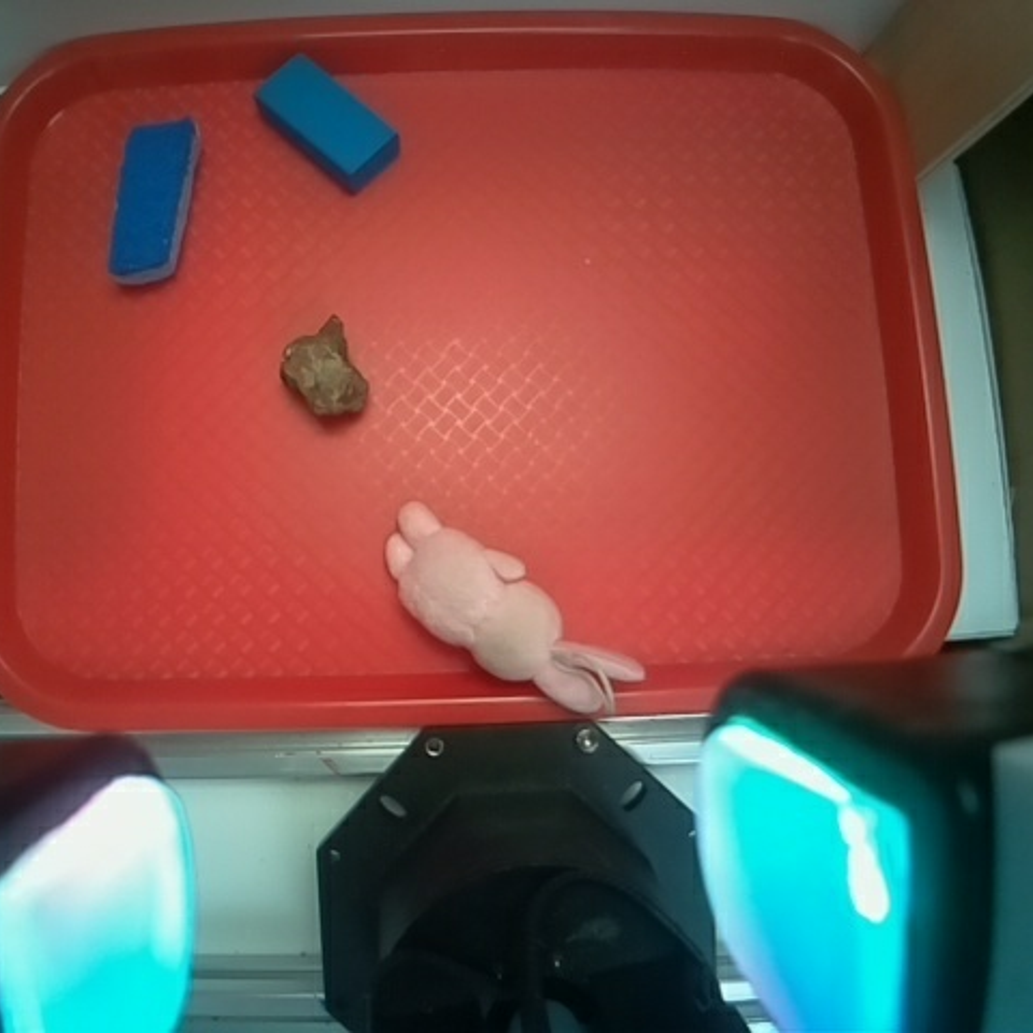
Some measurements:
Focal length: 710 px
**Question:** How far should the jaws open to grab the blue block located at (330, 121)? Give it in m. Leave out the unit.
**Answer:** 0.034

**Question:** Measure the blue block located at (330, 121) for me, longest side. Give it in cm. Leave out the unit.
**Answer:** 6.4

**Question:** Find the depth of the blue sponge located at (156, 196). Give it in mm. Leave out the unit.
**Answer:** 293

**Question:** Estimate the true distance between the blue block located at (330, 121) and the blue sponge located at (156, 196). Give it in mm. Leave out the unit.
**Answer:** 81

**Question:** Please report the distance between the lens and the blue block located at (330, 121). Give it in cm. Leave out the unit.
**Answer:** 29.9

